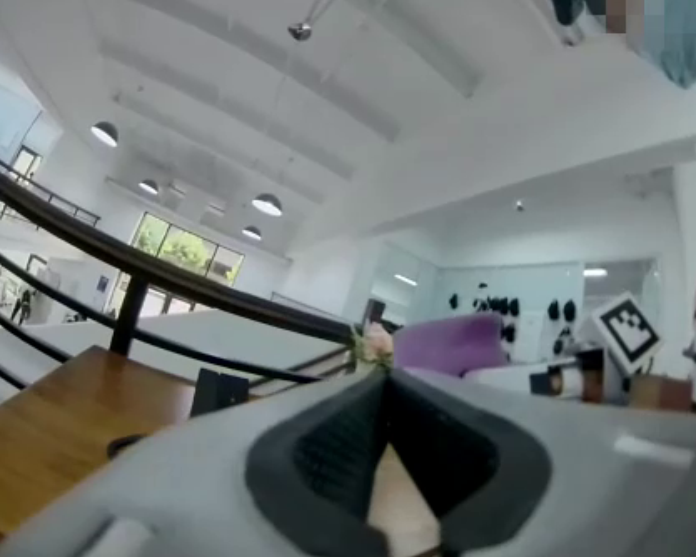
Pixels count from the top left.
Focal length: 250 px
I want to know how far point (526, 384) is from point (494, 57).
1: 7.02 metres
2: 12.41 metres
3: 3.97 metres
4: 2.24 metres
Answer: 3
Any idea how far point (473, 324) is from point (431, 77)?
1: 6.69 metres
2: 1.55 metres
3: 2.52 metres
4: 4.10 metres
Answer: 4
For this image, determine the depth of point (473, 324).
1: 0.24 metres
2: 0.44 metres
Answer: 1
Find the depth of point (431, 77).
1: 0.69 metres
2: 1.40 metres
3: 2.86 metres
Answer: 3
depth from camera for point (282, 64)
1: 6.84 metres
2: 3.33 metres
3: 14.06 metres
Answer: 2
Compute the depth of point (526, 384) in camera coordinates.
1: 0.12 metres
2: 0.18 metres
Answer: 2
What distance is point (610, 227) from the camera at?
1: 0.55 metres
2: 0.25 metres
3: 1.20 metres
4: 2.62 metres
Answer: 4
